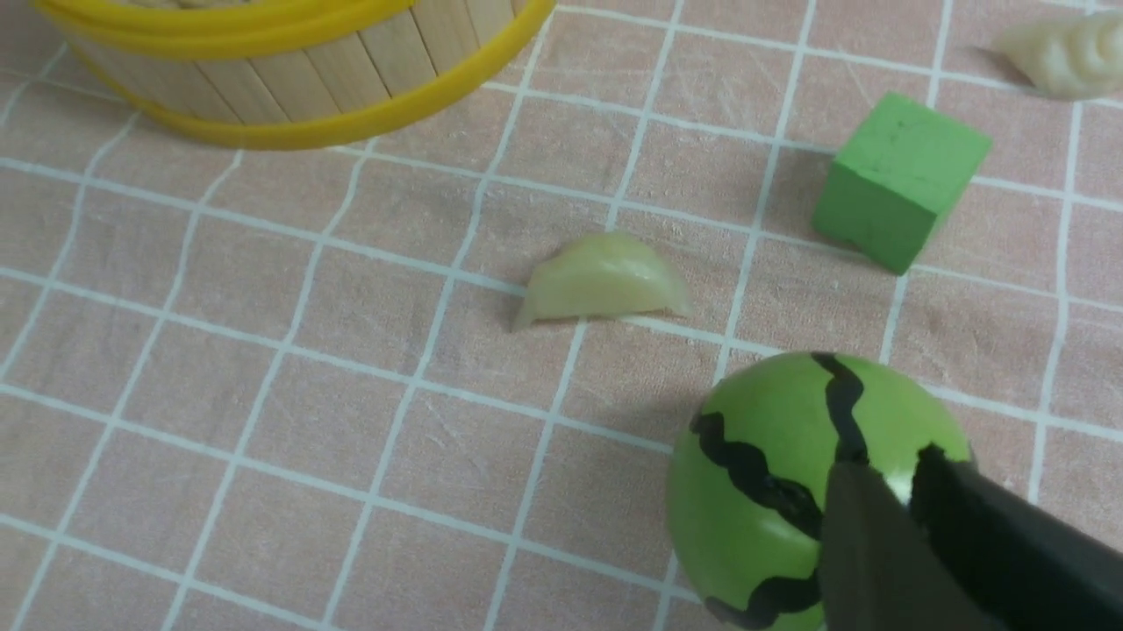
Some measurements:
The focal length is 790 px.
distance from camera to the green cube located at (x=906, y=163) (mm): 237
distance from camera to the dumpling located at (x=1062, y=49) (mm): 268
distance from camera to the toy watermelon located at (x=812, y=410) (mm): 180
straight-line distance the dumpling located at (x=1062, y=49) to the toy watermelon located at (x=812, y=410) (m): 0.180
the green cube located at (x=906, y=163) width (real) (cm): 3.6
